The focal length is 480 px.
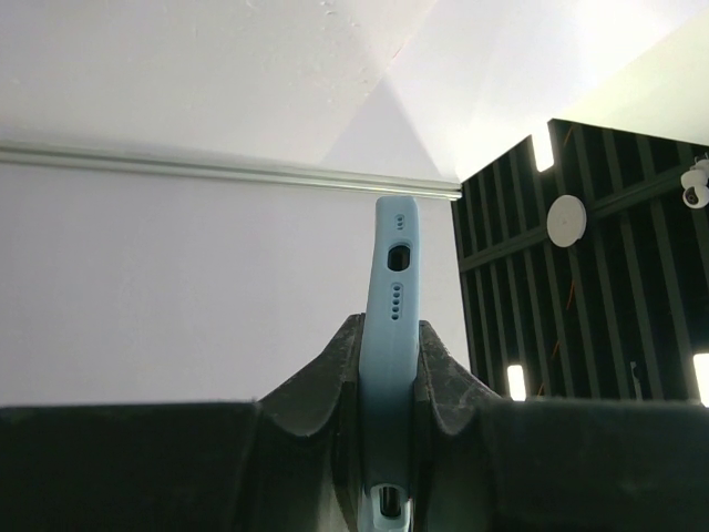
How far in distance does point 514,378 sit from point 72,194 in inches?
90.98

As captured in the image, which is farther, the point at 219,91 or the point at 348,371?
the point at 219,91

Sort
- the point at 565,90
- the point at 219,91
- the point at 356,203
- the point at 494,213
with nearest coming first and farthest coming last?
the point at 219,91
the point at 565,90
the point at 356,203
the point at 494,213

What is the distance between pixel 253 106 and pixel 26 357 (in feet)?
1.684

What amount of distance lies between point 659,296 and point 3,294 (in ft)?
6.731

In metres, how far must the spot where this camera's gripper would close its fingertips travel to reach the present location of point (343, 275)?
0.835

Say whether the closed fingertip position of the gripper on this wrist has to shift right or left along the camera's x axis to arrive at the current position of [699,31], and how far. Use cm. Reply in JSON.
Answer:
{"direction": "right", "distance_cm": 57.2}

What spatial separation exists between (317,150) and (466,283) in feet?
7.392

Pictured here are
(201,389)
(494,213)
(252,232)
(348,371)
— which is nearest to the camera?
(348,371)

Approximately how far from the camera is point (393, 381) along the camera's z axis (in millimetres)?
100

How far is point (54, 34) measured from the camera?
0.573 metres

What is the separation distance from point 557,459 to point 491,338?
2.886 meters

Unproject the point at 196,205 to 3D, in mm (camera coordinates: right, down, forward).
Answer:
(-290, -112, 910)

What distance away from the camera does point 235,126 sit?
0.803 meters

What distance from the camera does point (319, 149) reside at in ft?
2.965

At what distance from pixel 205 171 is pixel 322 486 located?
92.1cm

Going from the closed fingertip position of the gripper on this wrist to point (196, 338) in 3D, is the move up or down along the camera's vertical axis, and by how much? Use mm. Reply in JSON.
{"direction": "down", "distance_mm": 108}

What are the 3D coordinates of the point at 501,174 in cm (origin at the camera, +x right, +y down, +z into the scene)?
(84.5, -52.5, 268.7)

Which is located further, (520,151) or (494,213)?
(494,213)

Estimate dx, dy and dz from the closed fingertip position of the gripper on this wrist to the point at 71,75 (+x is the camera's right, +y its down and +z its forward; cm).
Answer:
(-37.5, -26.5, 49.8)

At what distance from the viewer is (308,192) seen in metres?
0.995

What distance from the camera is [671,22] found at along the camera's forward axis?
0.611m

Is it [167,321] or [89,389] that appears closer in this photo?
[89,389]

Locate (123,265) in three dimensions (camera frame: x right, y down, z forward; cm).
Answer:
(-39.0, -0.1, 84.2)

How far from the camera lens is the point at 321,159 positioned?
94.4 cm

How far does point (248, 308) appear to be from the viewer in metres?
0.901

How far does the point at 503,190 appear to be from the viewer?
2659 mm
